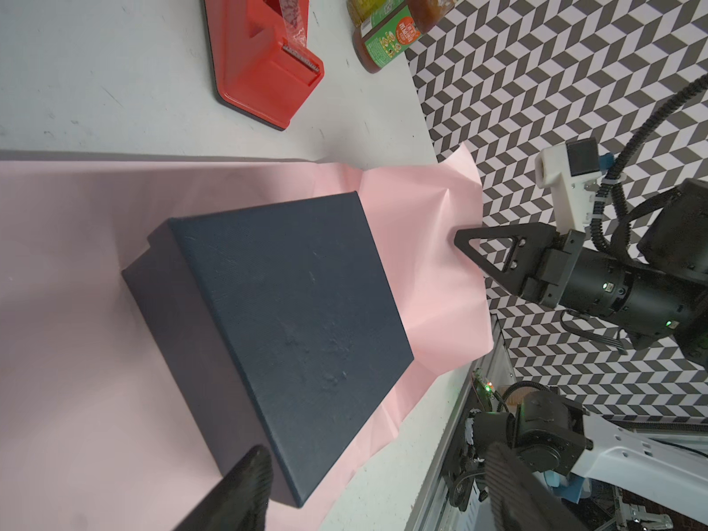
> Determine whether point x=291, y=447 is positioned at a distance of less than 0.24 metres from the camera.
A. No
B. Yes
B.
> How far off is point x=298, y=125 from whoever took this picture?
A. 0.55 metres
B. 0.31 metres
B.
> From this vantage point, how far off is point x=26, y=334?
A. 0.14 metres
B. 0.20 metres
A.
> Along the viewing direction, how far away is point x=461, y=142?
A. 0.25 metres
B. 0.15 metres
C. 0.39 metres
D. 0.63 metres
D.
